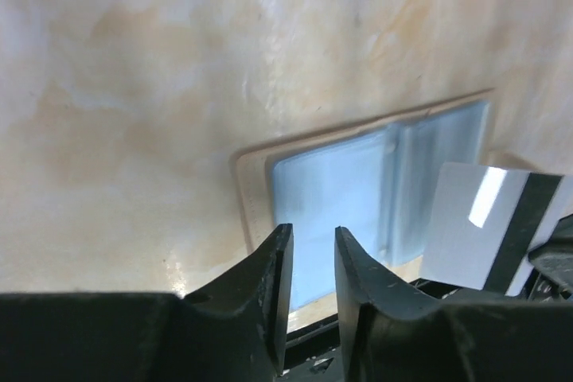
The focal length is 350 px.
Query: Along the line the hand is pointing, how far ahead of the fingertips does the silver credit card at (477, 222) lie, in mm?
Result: 14 millimetres
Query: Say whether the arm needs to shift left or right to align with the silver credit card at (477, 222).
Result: Right
